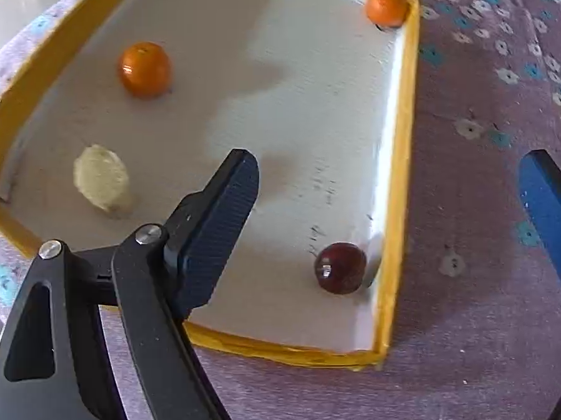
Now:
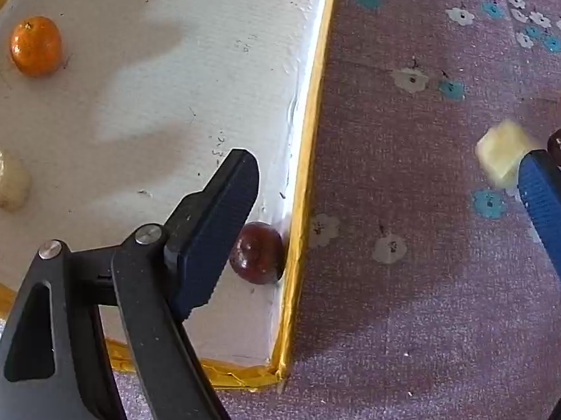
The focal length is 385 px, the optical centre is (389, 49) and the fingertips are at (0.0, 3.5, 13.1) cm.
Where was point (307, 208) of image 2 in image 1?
[403, 225]
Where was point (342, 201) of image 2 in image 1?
[415, 224]
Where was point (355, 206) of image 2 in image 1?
[426, 229]
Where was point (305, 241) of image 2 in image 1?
[402, 251]
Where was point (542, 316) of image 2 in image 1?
out of view
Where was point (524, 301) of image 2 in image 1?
[553, 314]
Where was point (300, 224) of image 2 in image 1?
[398, 241]
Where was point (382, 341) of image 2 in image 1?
[444, 339]
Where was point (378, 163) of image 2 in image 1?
[444, 195]
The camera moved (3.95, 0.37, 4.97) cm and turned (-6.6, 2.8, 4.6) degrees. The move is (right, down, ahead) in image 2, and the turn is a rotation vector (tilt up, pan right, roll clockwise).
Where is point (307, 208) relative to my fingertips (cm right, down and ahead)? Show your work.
Same point in image 1: (403, 225)
Lens distortion: too large to triangulate
Depth ≈ 14.7 cm
Right of the camera ≈ -3.4 cm
Down from the camera ≈ 6.6 cm
From the fingertips = (right, down, depth) - fingertips = (-3.4, 6.6, 14.7) - (0.0, 3.5, 13.1) = (-3.4, 3.1, 1.6) cm
Between the fingers? no
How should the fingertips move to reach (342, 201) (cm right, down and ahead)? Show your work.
Same point in image 1: (415, 224)
Lens distortion: too large to triangulate
Depth ≈ 19.4 cm
Right of the camera ≈ -2.6 cm
Down from the camera ≈ 8.2 cm
From the fingertips = (right, down, depth) - fingertips = (-2.6, 8.2, 19.4) - (0.0, 3.5, 13.1) = (-2.6, 4.7, 6.3) cm
Between the fingers? no
